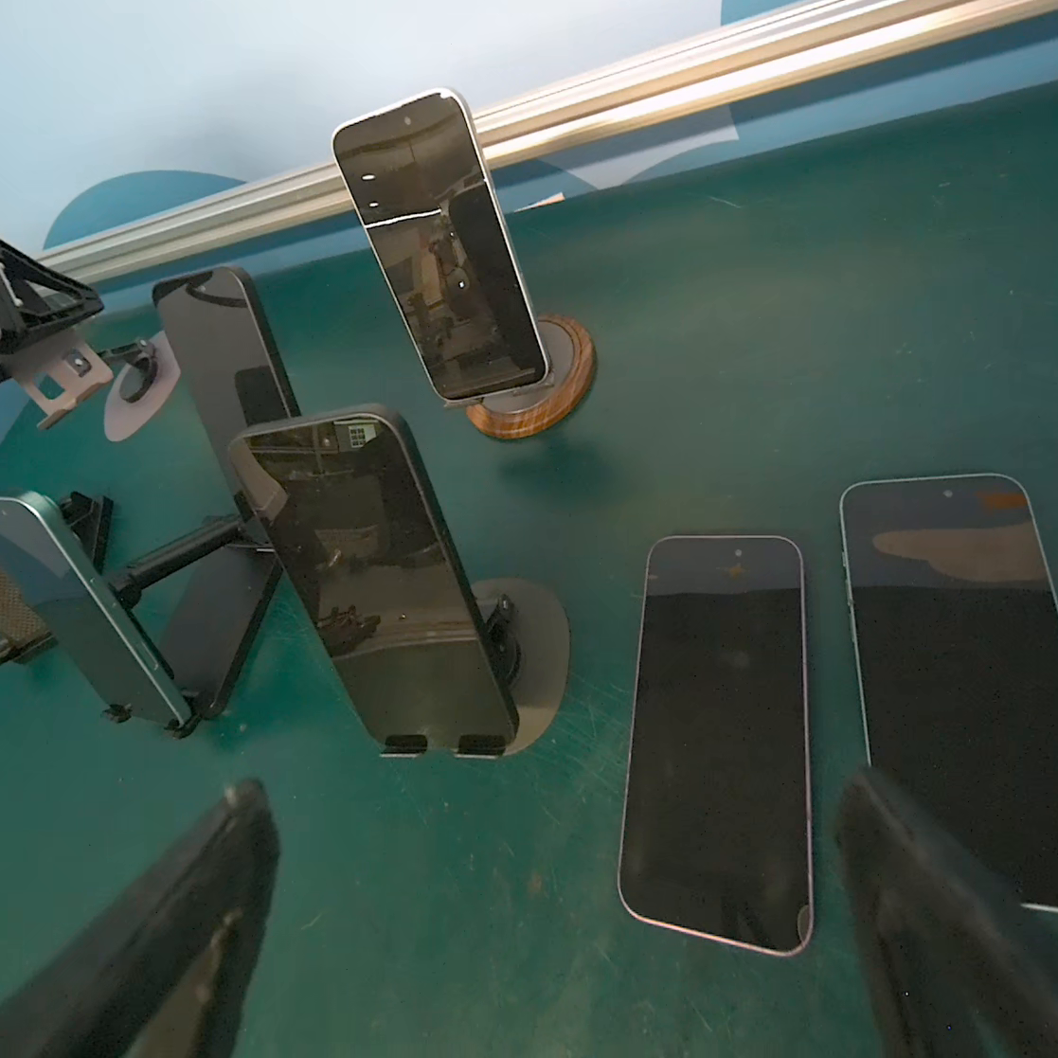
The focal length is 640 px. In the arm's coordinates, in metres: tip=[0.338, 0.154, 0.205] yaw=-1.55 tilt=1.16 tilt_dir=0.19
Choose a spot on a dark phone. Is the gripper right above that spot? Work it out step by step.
Dark phone: pixel (332, 473)
Where the gripper would land: (725, 904)
Offset right in the image ≈ -0.090 m
Offset up in the image ≈ 0.108 m
Image right, in the arm's axes = (cos(yaw), sin(yaw)) = (cos(-1.55), sin(-1.55)) = (0.021, -1.000)
Image up, in the arm's axes = (-sin(yaw), cos(yaw)) = (1.000, 0.021)
Move = offset right × image right + offset up × image up = -0.090 × (0.021, -1.000) + 0.108 × (1.000, 0.021) = (0.106, 0.092) m
Target = tip + move = (0.338, 0.154) + (0.106, 0.092) = (0.444, 0.246) m
Length of the move = √(0.106² + 0.092²) = 0.140 m
Lined up (within 0.02 m)? 0.140 ≥ 0.02, so no
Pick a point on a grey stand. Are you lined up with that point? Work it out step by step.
Grey stand: pixel (541, 626)
Where the gripper would land: (725, 904)
Offset right in the image ≈ -0.071 m
Offset up in the image ≈ 0.111 m
Image right, in the arm's axes = (cos(yaw), sin(yaw)) = (cos(-1.55), sin(-1.55)) = (0.021, -1.000)
Image up, in the arm's axes = (-sin(yaw), cos(yaw)) = (1.000, 0.021)
Move = offset right × image right + offset up × image up = -0.071 × (0.021, -1.000) + 0.111 × (1.000, 0.021) = (0.110, 0.073) m
Target = tip + move = (0.338, 0.154) + (0.110, 0.073) = (0.448, 0.227) m
Length of the move = √(0.110² + 0.073²) = 0.132 m
Lined up (within 0.02 m)? 0.132 ≥ 0.02, so no
